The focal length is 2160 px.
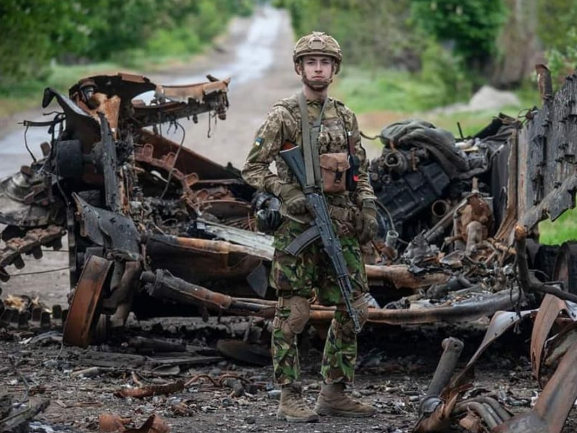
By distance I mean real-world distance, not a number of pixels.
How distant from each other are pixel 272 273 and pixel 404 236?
6174 millimetres

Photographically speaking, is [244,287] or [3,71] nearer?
[244,287]

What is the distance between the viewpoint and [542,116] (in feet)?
50.7

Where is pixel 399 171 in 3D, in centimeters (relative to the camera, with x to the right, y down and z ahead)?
(93, -38, 1806)

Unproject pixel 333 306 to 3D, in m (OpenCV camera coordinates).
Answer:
(0.27, 0.54, 12.89)

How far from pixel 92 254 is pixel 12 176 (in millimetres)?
2528

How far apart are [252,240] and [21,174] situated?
213cm

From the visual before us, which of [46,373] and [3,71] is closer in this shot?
[46,373]

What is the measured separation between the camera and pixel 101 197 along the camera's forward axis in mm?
16457

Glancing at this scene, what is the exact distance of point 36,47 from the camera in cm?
6504

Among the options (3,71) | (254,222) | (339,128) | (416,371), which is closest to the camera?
(339,128)

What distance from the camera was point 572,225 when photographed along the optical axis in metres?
27.0

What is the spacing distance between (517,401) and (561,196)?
1564 mm

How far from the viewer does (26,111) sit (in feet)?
188

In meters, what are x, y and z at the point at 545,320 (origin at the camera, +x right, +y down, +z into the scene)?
(1.26, 0.51, 10.53)

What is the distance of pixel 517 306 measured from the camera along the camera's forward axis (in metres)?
10.3

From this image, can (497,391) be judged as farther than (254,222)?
No

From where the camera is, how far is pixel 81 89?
16.6m

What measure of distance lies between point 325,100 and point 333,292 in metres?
1.11

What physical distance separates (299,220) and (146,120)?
5.80m

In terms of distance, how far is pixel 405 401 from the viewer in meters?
13.4

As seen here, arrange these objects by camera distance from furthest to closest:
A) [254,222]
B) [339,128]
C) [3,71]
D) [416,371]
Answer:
[3,71] > [254,222] > [416,371] > [339,128]

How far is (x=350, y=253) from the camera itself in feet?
40.8
